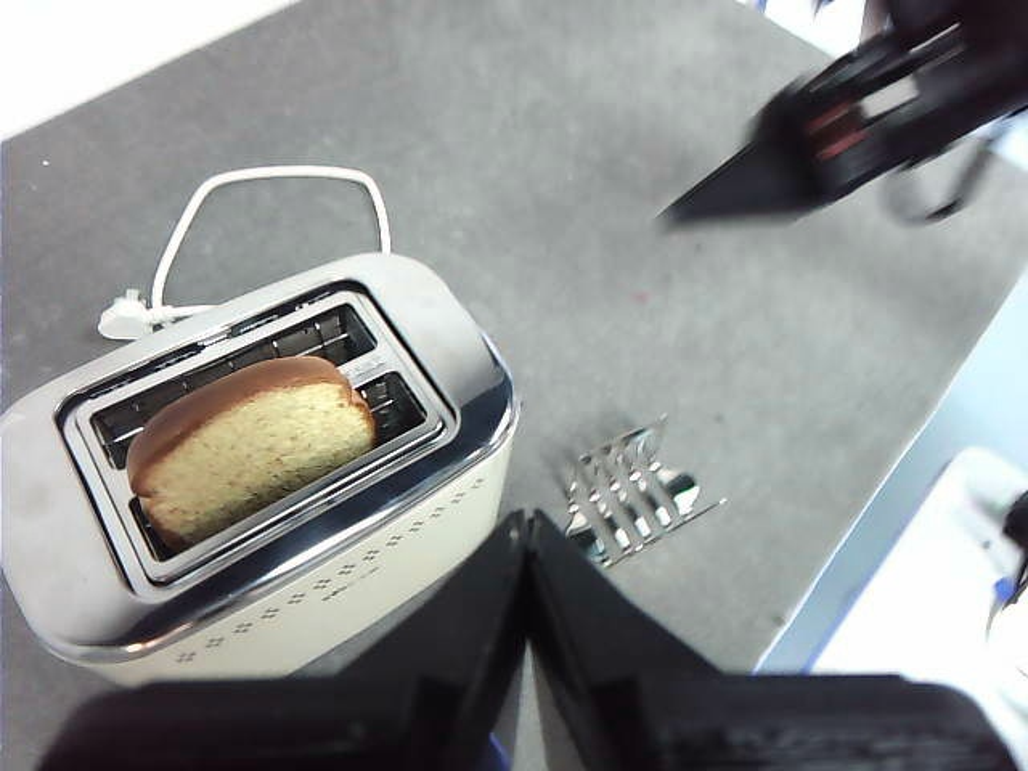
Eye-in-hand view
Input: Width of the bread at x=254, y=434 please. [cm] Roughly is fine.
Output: approximately 6 cm
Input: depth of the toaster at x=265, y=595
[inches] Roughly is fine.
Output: approximately 13 in
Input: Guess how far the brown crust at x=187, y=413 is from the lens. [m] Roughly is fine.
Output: approximately 0.33 m
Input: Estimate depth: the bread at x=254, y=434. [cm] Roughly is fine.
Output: approximately 34 cm
